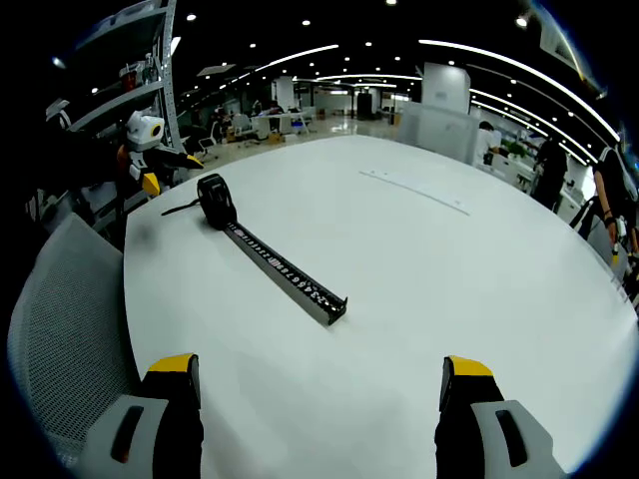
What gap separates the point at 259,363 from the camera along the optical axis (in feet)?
0.535

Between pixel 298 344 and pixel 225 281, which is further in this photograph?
pixel 225 281

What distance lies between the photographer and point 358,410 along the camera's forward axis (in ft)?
0.434

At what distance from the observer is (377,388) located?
14.6 centimetres

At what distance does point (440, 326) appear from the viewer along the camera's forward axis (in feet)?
0.617

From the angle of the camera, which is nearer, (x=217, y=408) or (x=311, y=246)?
(x=217, y=408)

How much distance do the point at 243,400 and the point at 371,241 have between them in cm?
25.1

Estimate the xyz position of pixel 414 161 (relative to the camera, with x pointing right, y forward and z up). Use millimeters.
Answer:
(337, 668, 338)

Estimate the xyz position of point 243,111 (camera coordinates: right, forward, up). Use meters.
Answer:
(-1.923, 4.019, 3.458)

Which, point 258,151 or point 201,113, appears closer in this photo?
point 258,151

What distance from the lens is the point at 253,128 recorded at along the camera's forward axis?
3426 millimetres

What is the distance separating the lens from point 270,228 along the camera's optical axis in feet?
1.050

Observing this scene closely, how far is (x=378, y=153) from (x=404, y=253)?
0.582 meters

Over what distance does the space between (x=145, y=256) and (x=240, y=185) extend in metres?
0.278

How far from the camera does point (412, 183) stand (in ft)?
1.582

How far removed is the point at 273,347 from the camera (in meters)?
0.176

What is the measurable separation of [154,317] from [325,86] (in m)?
6.532
